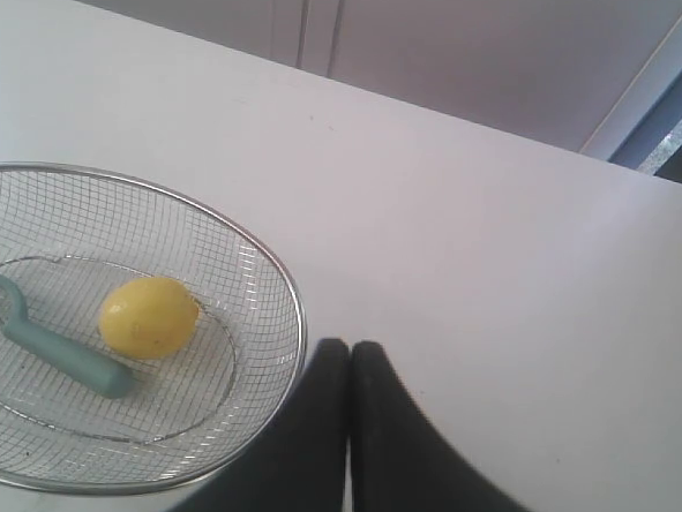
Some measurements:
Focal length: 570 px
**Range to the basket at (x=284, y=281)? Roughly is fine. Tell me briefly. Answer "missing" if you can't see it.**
Close to 42 cm.

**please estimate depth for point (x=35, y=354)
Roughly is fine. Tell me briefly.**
Depth: 43 cm.

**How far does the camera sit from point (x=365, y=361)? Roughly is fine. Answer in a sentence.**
It's about 11 cm away.

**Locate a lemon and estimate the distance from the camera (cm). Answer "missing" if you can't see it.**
(x=148, y=317), 40 cm

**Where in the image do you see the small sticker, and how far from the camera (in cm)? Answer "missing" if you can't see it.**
missing

